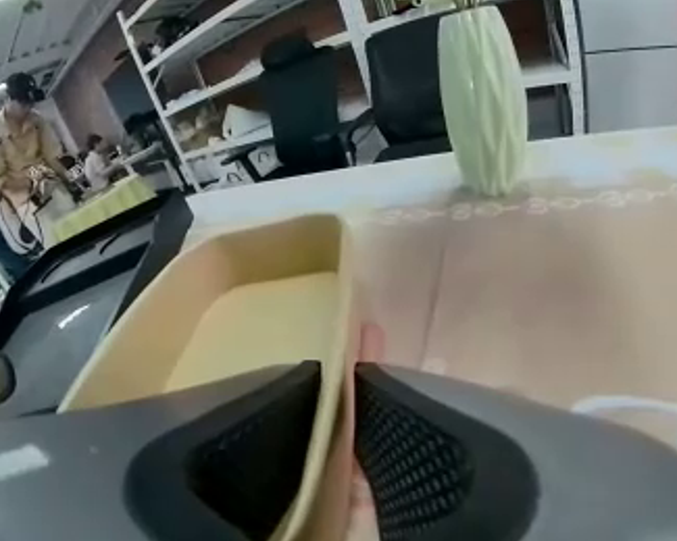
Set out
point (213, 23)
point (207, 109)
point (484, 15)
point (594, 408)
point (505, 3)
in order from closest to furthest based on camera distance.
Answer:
point (594, 408), point (484, 15), point (505, 3), point (213, 23), point (207, 109)

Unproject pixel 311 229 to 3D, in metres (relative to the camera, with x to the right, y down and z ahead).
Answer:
(-0.015, -0.022, 0.173)

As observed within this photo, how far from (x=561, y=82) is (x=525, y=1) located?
773mm

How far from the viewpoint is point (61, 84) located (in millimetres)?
3846

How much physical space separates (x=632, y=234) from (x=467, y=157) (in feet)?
0.372

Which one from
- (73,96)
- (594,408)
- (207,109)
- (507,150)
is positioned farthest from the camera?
(73,96)

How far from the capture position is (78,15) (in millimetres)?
2620

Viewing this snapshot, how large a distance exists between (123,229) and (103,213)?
1404 millimetres

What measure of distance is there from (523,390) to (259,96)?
291.3 centimetres

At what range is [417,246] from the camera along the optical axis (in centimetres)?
19.2

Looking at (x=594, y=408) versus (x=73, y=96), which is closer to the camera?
(x=594, y=408)

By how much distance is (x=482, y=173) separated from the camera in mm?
196

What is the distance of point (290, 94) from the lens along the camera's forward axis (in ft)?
4.800

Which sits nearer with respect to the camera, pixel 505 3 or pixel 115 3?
pixel 505 3

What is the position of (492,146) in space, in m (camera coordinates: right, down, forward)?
(0.100, -0.077, 0.178)

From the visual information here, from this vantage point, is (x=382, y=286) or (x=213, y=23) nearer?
(x=382, y=286)

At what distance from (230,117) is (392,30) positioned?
54.80 inches

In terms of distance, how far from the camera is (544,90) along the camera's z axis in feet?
4.952

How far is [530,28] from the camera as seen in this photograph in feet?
4.426

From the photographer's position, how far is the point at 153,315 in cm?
15.9

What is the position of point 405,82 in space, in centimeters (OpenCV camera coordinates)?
(29.0, -79.9, 117.2)

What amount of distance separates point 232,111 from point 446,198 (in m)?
2.268

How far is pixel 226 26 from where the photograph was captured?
1730 mm
